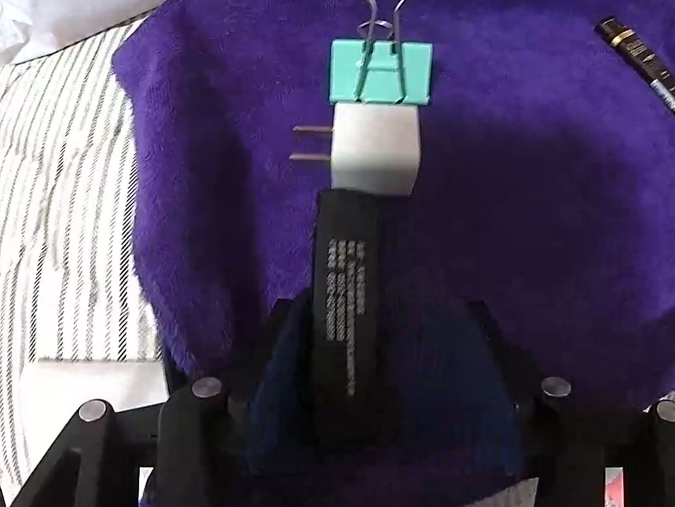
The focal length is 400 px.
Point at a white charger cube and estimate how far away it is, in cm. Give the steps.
Location: (375, 149)
Endpoints: (373, 194), (377, 104)
Span in pixels = √((377 - 373)² + (194 - 104)²) = 90 px
Physical span ≈ 3.1 cm
Depth = focal length · physical span / span in pixels = 400 · 3.1 / 90 = 13.8 cm
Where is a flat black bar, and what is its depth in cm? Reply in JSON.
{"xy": [346, 277], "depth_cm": 12.3}
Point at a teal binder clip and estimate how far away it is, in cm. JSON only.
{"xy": [380, 73], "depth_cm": 16.0}
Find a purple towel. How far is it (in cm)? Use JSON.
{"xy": [518, 159], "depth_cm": 16.3}
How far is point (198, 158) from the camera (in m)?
0.13
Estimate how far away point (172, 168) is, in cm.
11.5
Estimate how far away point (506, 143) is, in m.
0.17
